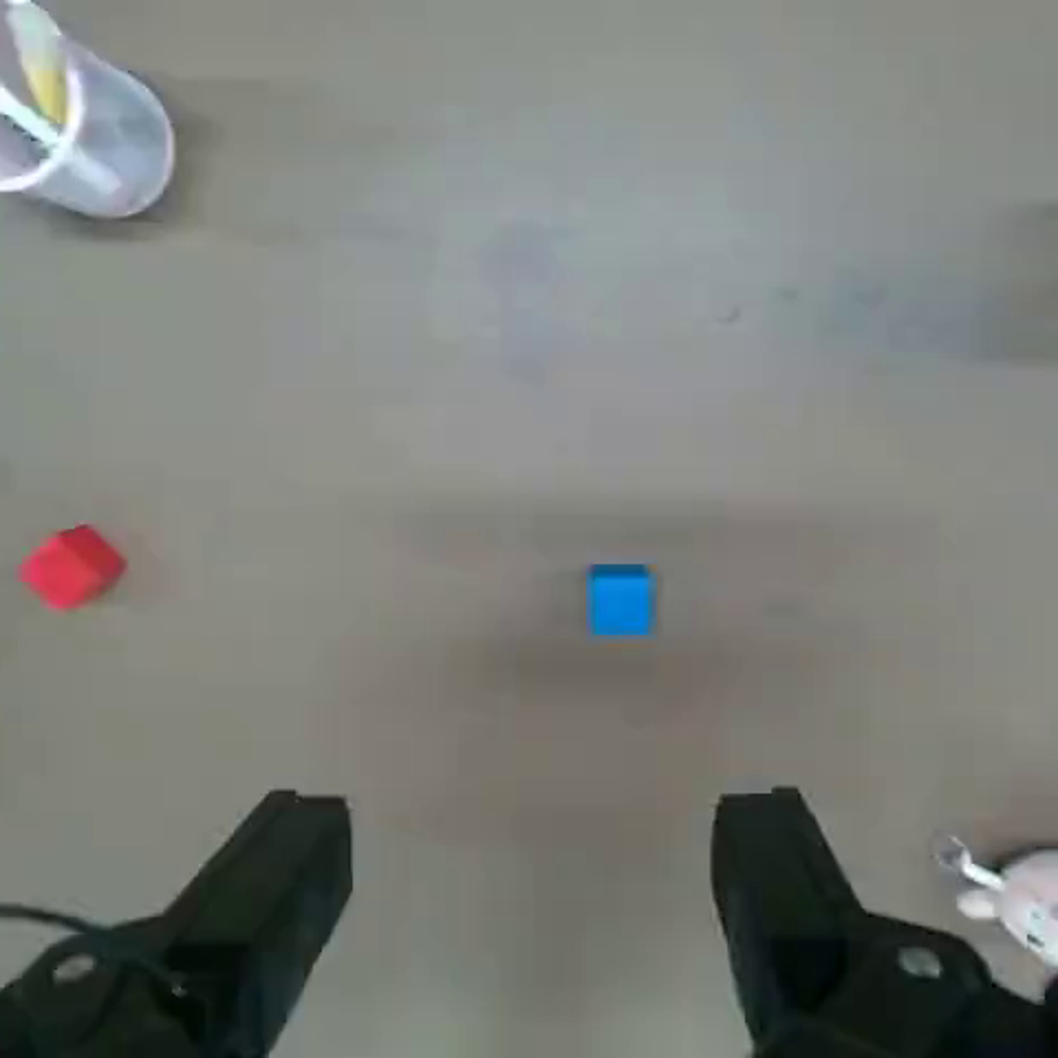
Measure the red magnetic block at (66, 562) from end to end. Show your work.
Actual span ≈ 4.0 cm
Edge pixels: (46, 542), (98, 594)
Span in pixels = √((98 - 46)² + (594 - 542)²) = 74 px
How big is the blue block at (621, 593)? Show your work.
Actual span ≈ 4.2 cm
Edge pixels: (621, 565), (621, 635)
Span in pixels = 635 - 565 = 70 px
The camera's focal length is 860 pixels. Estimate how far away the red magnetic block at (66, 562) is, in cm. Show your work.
Distance = focal length · actual span / span in pixels = 860 · 4.0 / 74 = 46.5 cm
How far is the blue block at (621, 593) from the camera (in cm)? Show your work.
Distance = focal length · actual span / span in pixels = 860 · 4.2 / 70 = 51.6 cm
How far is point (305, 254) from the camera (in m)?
0.491
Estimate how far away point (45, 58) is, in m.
0.388
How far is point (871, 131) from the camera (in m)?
0.476
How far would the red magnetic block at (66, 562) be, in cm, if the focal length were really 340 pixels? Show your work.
Distance = focal length · actual span / span in pixels = 340 · 4.0 / 74 = 18.4 cm
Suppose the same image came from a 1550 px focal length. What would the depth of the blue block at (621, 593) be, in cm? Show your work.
Distance = focal length · actual span / span in pixels = 1550 · 4.2 / 70 = 93.0 cm
